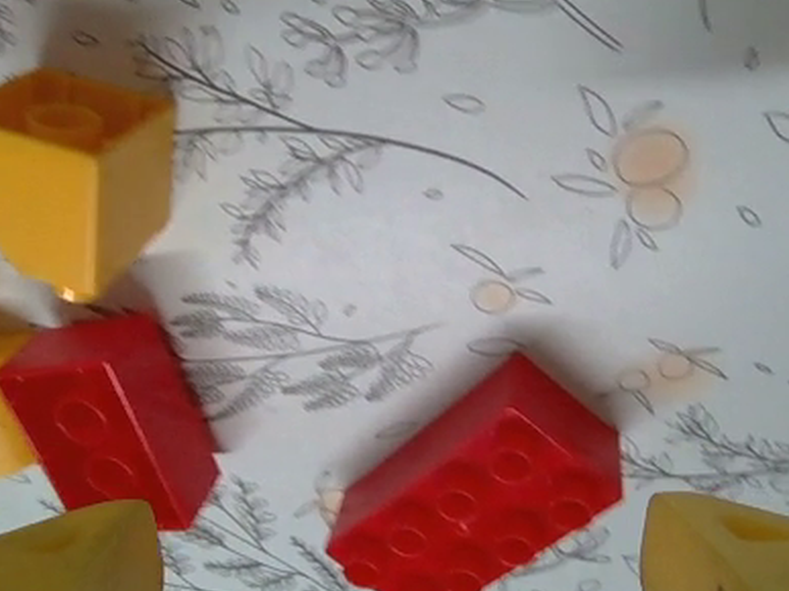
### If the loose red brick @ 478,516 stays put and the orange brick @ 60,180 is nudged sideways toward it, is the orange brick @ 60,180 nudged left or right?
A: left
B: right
B

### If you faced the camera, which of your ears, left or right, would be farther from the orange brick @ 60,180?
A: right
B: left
B

